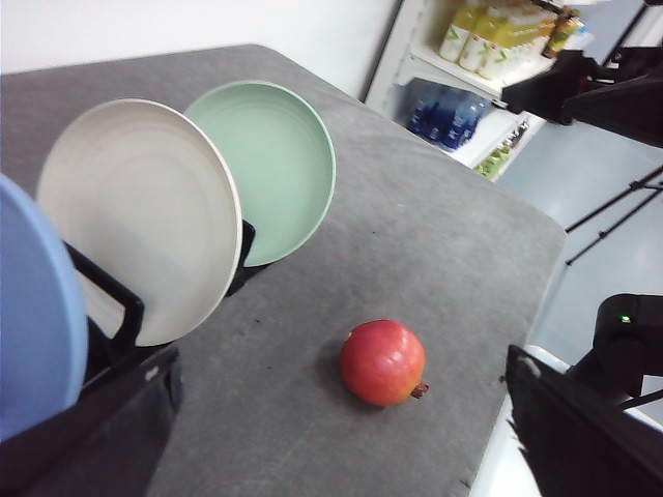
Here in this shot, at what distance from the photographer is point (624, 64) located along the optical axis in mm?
370

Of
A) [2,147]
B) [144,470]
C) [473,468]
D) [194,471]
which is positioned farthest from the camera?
[2,147]

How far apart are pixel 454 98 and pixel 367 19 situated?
49.1 cm

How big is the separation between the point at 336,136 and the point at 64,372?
68.2cm

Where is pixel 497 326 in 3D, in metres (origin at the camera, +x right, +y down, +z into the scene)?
(0.201, 0.104, 0.621)

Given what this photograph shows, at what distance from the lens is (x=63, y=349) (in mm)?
264

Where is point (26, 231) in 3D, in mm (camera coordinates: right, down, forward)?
(-180, -9, 267)

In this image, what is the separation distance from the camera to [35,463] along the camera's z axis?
0.074 m

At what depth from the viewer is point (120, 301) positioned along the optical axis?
0.385 metres

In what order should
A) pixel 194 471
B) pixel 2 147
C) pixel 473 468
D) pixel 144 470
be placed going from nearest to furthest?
pixel 144 470 → pixel 194 471 → pixel 473 468 → pixel 2 147

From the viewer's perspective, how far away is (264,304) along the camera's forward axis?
1.691 ft

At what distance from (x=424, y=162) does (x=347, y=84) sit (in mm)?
755

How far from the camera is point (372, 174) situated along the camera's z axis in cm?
80.8

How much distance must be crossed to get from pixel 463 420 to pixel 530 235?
449 mm

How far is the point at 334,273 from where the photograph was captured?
0.590 meters

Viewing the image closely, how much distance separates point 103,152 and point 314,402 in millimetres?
298

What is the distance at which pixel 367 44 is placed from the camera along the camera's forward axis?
1.498 metres

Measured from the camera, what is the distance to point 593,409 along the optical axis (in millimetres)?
93

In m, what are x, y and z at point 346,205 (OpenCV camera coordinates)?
(0.003, -0.064, 0.712)

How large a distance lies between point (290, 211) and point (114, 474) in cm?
43.9

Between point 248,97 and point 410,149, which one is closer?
point 248,97

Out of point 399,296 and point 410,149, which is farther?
point 410,149

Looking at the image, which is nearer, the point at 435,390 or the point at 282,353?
the point at 282,353
